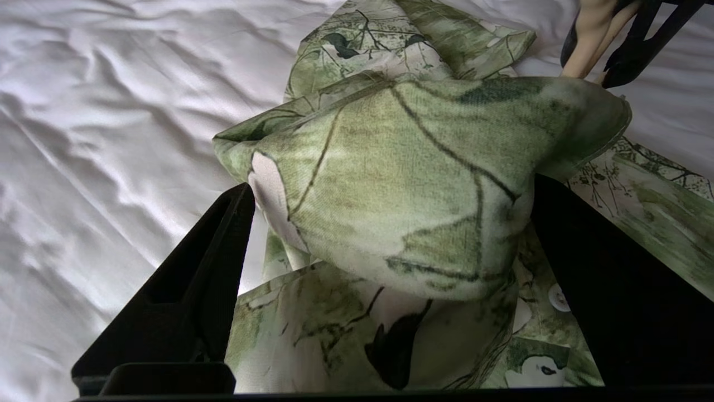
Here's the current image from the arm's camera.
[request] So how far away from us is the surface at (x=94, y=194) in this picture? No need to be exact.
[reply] Maybe 0.25 m.
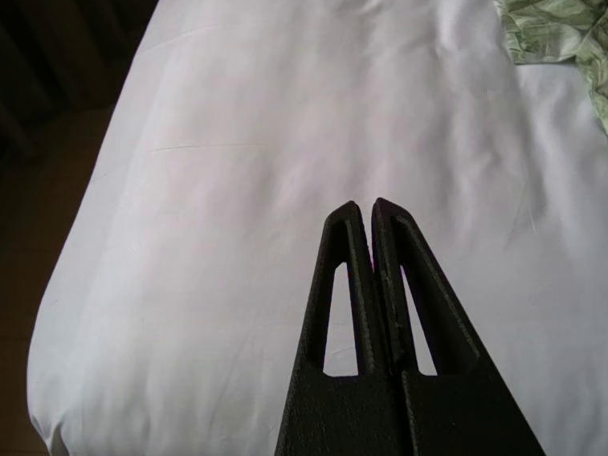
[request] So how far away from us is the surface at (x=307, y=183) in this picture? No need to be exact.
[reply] Maybe 0.35 m.
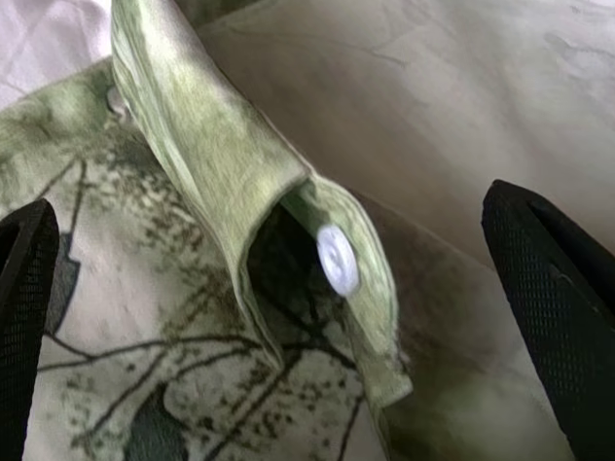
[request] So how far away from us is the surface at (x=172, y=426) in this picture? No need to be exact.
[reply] Maybe 0.13 m.
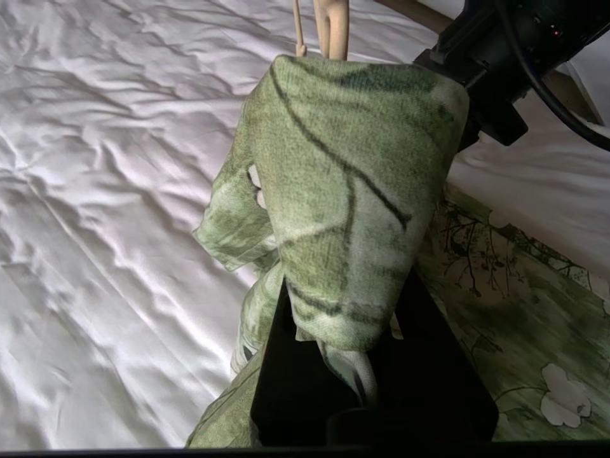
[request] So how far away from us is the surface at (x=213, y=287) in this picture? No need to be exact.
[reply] Maybe 0.36 m.
